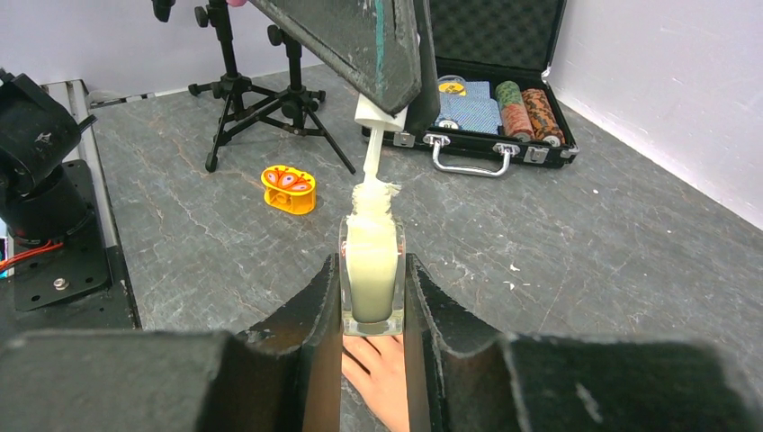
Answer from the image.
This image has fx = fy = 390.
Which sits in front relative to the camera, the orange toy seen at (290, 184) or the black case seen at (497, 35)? orange toy
